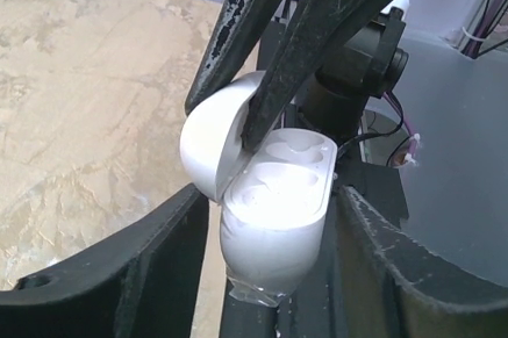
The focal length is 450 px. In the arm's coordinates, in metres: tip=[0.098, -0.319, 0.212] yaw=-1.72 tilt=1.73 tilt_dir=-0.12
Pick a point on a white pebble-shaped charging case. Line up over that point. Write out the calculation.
White pebble-shaped charging case: at (271, 192)
Where the gripper would land: (270, 198)
Gap right in the picture ≈ -0.004 m
Gap up in the picture ≈ -0.025 m
Picture right, in the arm's axes = (cos(yaw), sin(yaw)) = (cos(-1.72), sin(-1.72)) = (-0.149, -0.989)
Picture up, in the arm's axes = (-sin(yaw), cos(yaw)) = (0.989, -0.149)
Move = gap right · picture right + gap up · picture up = -0.004 · (-0.149, -0.989) + (-0.025) · (0.989, -0.149) = (-0.024, 0.008) m
Goal = tip + move = (0.098, -0.319) + (-0.024, 0.008) = (0.074, -0.311) m
Length of the move = √((-0.024)² + 0.008²) = 0.025 m
Lined up to begin with (within 0.02 m)? 0.025 ≥ 0.02, so no
